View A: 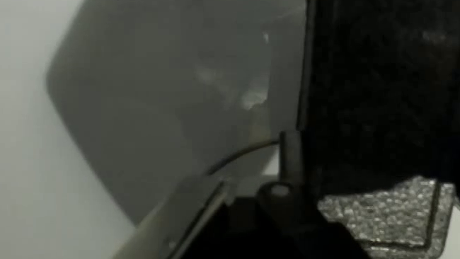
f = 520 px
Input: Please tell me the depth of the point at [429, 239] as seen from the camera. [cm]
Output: 16.2 centimetres
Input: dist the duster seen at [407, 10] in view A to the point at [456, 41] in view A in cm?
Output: 1.7 centimetres
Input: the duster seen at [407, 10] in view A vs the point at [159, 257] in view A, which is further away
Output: the duster seen at [407, 10] in view A
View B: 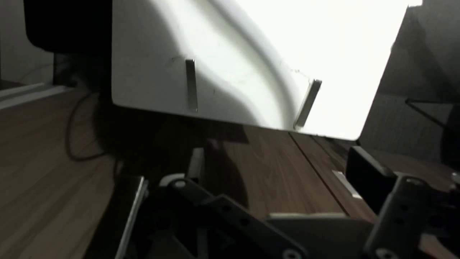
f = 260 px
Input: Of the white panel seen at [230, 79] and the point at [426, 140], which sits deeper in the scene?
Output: the point at [426, 140]
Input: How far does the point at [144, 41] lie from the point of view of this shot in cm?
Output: 29.7 centimetres
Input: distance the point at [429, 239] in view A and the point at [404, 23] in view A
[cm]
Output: 7.0 centimetres
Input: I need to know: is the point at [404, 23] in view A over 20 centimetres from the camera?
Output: no
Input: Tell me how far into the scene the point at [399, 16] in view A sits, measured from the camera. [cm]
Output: 14.1 centimetres
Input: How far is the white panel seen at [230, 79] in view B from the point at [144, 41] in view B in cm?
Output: 10.5 centimetres
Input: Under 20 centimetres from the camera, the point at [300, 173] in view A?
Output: yes
